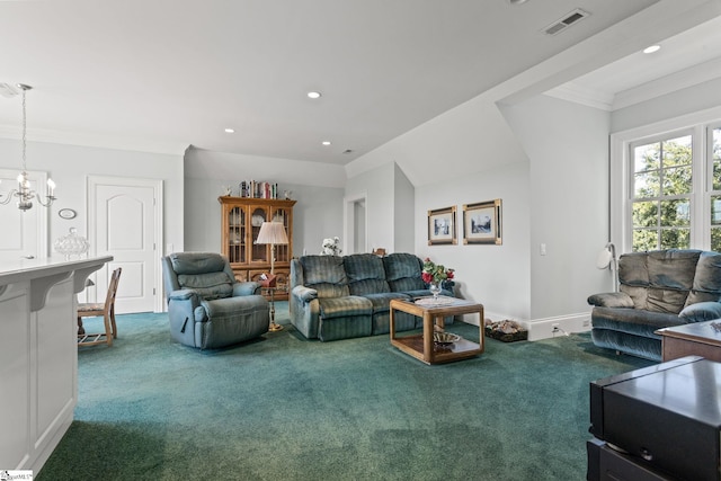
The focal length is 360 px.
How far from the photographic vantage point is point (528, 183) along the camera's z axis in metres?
4.06

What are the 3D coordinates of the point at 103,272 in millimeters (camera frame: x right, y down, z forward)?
(-3791, 465, 5289)

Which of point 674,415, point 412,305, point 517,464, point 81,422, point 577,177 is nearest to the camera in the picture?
point 674,415

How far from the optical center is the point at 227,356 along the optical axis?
11.3 ft

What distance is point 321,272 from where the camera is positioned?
4586 millimetres

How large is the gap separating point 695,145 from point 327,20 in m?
4.11

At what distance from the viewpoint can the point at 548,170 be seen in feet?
13.6

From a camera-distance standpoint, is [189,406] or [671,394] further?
[189,406]

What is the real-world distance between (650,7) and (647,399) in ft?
9.00

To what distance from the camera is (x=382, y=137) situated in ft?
17.5

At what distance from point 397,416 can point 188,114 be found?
4.03 metres

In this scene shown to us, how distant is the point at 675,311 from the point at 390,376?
283 cm

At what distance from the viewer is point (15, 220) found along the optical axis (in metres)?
4.90

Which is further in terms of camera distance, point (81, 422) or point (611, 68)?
point (611, 68)

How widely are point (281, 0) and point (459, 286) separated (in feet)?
13.2

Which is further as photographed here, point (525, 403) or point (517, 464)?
point (525, 403)

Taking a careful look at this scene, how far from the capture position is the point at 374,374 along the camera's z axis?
2975mm

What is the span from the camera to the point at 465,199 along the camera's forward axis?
16.3 feet

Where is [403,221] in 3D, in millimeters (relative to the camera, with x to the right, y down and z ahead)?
(721, -318, 5969)

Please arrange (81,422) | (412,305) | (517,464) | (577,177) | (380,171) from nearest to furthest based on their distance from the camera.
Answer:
(517,464) → (81,422) → (412,305) → (577,177) → (380,171)

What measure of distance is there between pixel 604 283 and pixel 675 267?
1.12 m

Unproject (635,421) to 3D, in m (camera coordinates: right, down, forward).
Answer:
(0.58, 0.38, 0.76)

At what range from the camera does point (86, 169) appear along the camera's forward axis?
17.1 ft
